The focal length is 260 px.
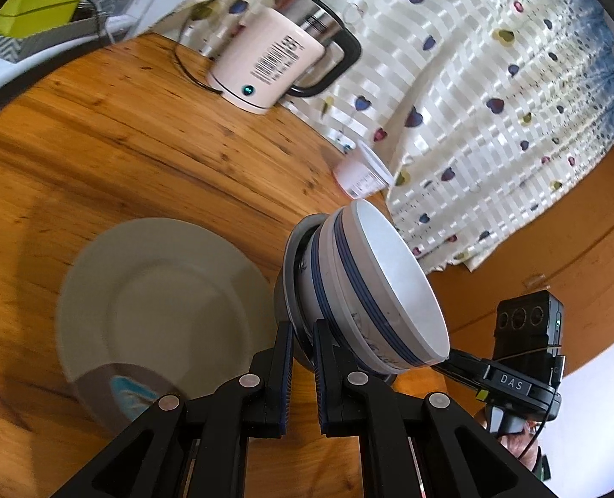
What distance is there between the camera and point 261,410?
0.223 ft

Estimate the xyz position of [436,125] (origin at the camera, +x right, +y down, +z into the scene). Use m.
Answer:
(0.354, -0.340, 0.597)

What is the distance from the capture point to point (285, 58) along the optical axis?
0.344 metres

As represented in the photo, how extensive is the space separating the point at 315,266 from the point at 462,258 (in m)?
1.129

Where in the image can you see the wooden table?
(90, 138)

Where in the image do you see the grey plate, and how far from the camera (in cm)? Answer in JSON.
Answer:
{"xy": [158, 300], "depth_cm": 14.0}

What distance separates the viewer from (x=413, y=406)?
67 mm

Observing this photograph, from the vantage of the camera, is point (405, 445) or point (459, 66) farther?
point (459, 66)

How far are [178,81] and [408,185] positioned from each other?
74.1 cm

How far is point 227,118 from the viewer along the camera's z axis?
0.352m

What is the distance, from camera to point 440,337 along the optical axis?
14.4cm

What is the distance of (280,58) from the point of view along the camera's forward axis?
34.2 centimetres

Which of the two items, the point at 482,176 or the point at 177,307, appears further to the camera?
the point at 482,176

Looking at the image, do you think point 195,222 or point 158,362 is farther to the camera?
point 195,222

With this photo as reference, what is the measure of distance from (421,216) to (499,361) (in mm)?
928

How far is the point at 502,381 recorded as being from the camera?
0.421ft

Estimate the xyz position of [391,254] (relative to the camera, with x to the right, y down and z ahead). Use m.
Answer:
(0.063, 0.004, 0.189)

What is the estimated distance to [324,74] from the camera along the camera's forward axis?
1.597 feet

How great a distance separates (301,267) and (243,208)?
163 millimetres
